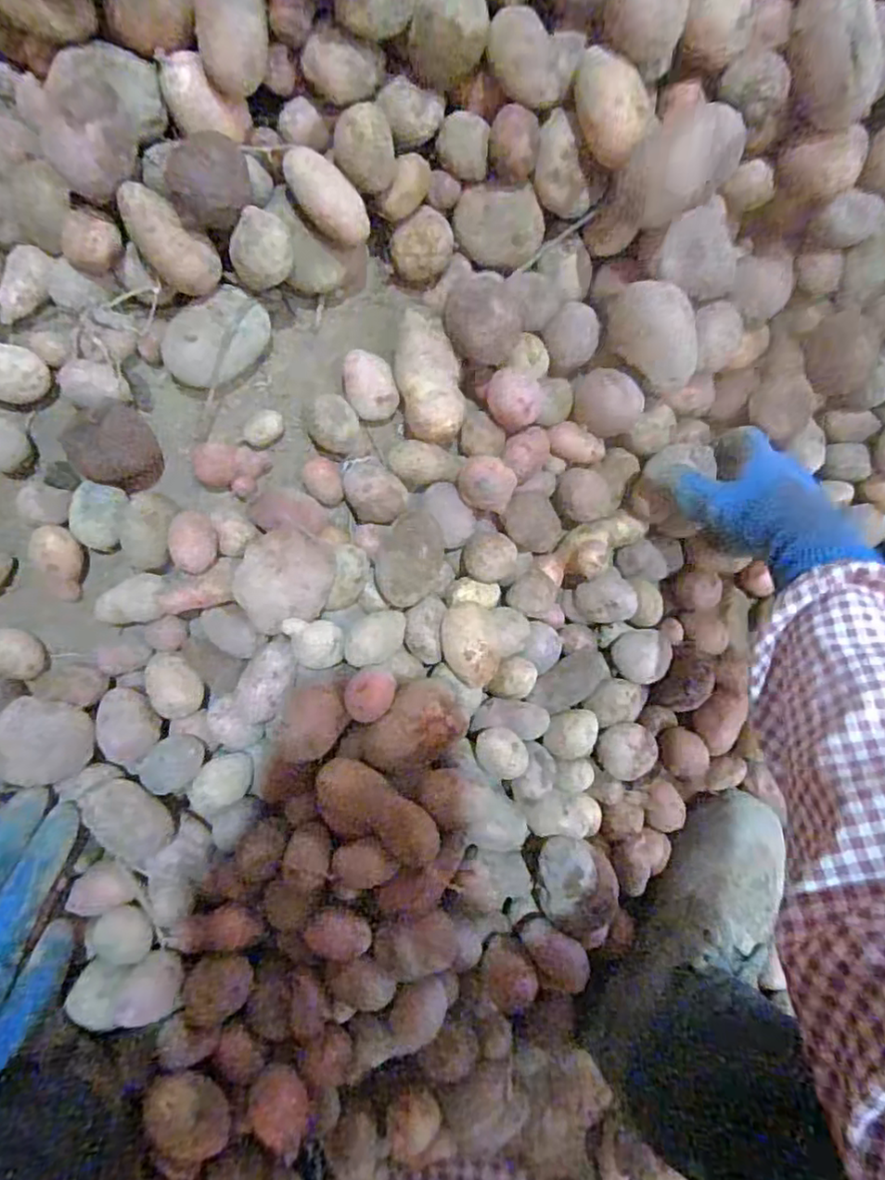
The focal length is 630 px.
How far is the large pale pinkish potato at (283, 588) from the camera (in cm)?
43.2
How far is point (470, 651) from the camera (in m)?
0.432
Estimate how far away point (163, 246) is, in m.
0.367
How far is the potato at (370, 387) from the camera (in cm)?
45.7
